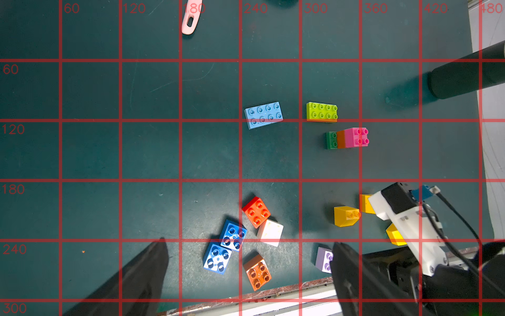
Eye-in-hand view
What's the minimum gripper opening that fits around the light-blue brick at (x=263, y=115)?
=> 3.1 cm
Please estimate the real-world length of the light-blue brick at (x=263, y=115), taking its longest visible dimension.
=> 6.3 cm
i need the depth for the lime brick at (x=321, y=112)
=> 32.8 cm
